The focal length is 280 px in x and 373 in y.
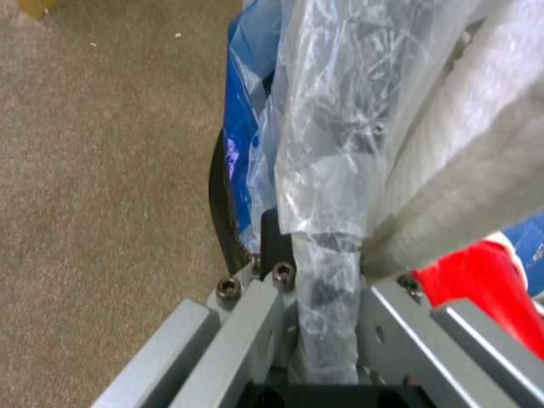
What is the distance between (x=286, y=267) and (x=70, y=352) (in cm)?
34.3

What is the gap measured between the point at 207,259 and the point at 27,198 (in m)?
0.234

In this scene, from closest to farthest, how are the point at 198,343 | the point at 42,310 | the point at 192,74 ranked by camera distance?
the point at 198,343 < the point at 42,310 < the point at 192,74

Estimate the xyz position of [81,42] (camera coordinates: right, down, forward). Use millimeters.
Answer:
(-300, -194, 429)

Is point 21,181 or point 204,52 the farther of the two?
point 204,52

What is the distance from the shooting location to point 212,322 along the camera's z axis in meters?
0.082

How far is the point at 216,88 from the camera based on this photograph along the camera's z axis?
532 mm

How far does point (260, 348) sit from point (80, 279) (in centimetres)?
36.0

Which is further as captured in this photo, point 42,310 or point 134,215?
point 134,215

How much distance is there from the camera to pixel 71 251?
13.69 inches

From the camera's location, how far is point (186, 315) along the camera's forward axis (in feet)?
0.258

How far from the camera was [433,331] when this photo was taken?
0.236 feet

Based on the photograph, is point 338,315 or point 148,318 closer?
point 338,315

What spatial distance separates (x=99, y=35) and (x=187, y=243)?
29.7 cm

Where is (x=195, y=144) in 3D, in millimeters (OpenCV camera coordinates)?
(-130, -79, 472)

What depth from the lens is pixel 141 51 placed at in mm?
476

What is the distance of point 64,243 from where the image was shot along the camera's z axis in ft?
1.139

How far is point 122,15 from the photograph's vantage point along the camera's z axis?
478mm

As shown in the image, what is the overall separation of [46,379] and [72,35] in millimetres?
371

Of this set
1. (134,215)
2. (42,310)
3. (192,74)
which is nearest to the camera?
(42,310)

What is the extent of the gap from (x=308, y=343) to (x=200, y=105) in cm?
46.8

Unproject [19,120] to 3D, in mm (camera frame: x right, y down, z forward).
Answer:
(-339, -86, 366)

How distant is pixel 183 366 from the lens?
69 mm
